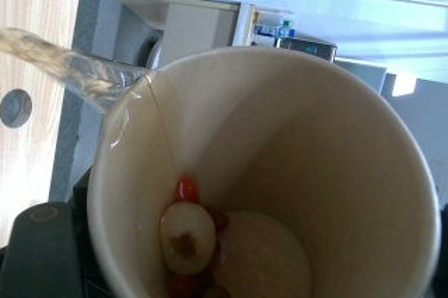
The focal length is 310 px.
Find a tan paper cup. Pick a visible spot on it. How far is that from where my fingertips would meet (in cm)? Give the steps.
Where the fingertips would meet: pixel (237, 150), depth ~ 11.2 cm
Tan paper cup: pixel (254, 119), depth ~ 11.3 cm
Ahead = object depth - fingertip depth = 11.3 - 11.2 = 0.1 cm
Right of the fingertips ~ 0.6 cm
Down from the fingertips ~ -1.1 cm
Total distance = sqrt(ahead**2 + right**2 + down**2) = sqrt(0.1**2 + 0.6**2 + (-1.1)**2) = 1.3 cm
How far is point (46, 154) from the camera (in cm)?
44.7
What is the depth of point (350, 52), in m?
1.85
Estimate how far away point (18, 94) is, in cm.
37.6
